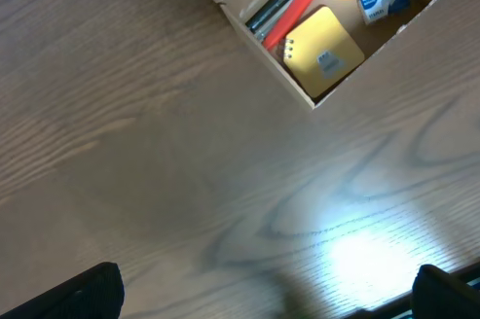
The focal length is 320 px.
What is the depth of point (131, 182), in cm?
42.8
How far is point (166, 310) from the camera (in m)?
0.45
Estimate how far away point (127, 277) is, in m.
0.45
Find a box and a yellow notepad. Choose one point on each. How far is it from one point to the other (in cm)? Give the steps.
Box: at (373, 33), depth ≈ 37.7 cm
Yellow notepad: at (323, 54), depth ≈ 37.4 cm
Gap in the image plane ≈ 6.6 cm
Depth gap = 37.7 − 37.4 = 0.3 cm
Total distance = √(gap in the image plane² + depth gap²) = √(6.6² + 0.3²) = 6.6 cm
